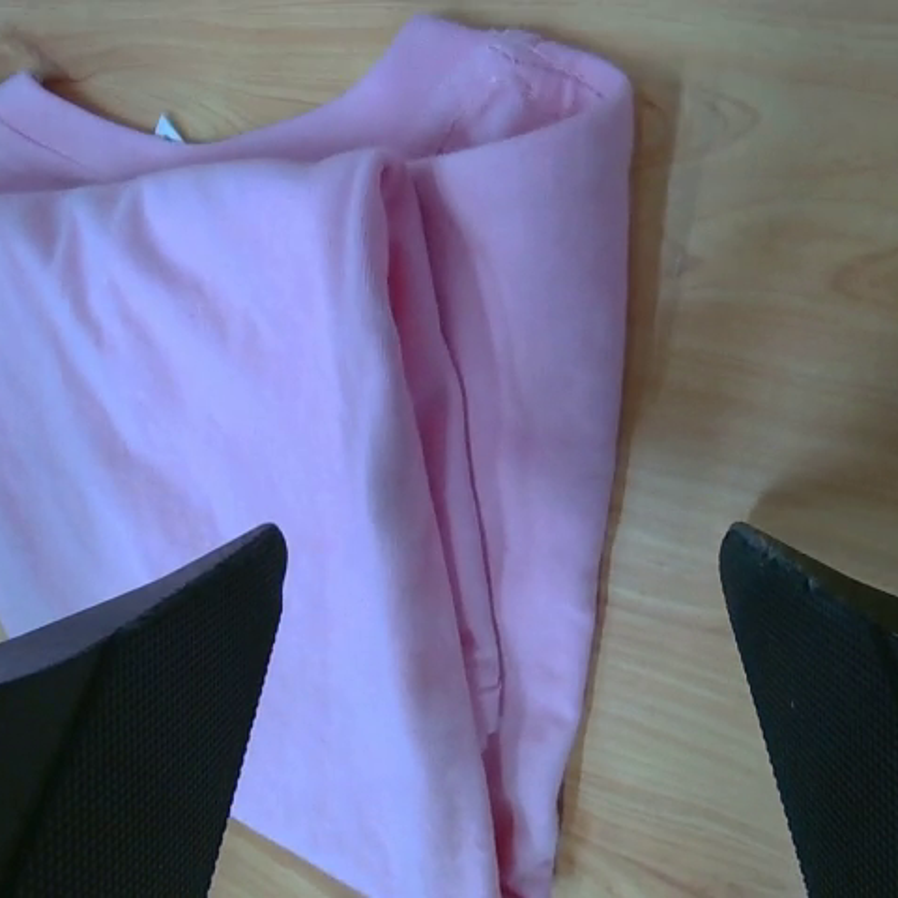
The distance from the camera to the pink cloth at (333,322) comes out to 15.4 centimetres.
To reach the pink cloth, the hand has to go left.
